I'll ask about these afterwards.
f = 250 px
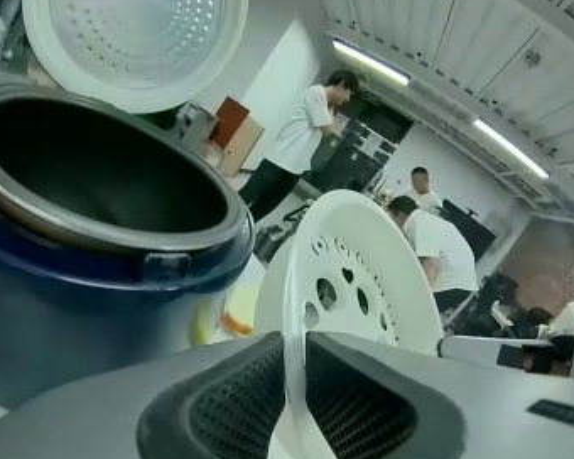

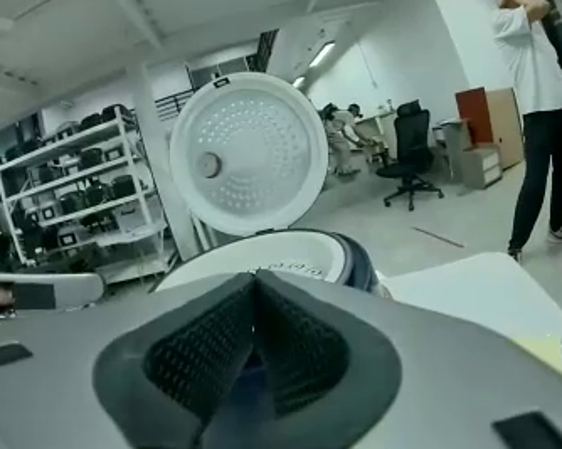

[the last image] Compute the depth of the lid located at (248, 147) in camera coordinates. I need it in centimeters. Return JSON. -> {"estimate_cm": 40}
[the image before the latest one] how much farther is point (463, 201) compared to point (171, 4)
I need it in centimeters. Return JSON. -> {"estimate_cm": 391}
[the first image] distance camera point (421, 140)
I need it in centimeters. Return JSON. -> {"estimate_cm": 418}
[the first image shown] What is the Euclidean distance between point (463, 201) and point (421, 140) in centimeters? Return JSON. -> {"estimate_cm": 139}
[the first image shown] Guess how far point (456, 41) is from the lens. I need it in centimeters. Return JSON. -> {"estimate_cm": 198}
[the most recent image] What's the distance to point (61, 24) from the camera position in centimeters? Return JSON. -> {"estimate_cm": 142}
